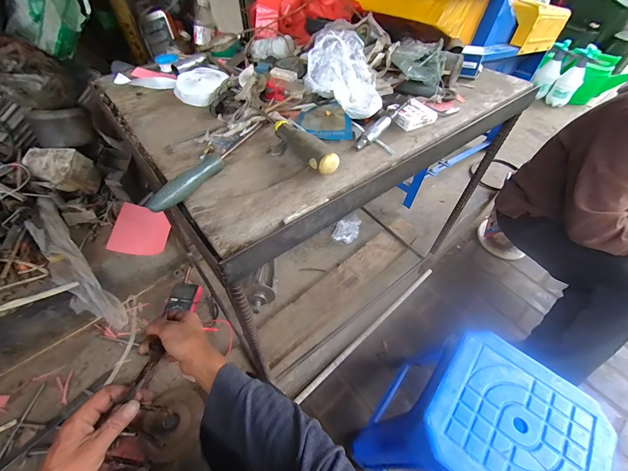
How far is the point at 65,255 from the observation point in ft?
2.59

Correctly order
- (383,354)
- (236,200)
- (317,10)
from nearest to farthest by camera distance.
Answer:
(236,200)
(317,10)
(383,354)

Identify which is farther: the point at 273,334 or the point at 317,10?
the point at 273,334

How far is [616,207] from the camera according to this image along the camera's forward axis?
0.68 meters

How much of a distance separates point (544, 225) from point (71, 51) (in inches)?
59.88

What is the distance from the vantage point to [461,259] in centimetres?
127.0

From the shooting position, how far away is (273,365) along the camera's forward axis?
74.9 cm

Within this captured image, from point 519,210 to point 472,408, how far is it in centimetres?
74.6

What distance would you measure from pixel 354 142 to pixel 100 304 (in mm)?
835

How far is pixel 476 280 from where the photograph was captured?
1.28 metres

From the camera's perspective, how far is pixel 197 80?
1.573ft

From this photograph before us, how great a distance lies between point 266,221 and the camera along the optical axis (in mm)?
287

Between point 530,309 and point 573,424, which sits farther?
point 530,309

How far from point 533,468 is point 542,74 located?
2.37 meters

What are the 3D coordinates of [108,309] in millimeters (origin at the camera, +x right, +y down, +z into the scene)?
(-586, 210, 803)

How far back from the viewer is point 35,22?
34.11 inches

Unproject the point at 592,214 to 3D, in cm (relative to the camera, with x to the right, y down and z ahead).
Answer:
(70.4, -5.3, 71.2)

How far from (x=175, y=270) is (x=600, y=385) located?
1518mm

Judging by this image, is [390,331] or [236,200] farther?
[390,331]

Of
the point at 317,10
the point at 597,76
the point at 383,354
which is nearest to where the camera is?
the point at 317,10

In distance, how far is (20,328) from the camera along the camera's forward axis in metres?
0.76

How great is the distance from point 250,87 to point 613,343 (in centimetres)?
102.9

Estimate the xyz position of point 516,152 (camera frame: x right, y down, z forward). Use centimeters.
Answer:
(113.8, -46.6, 158.0)
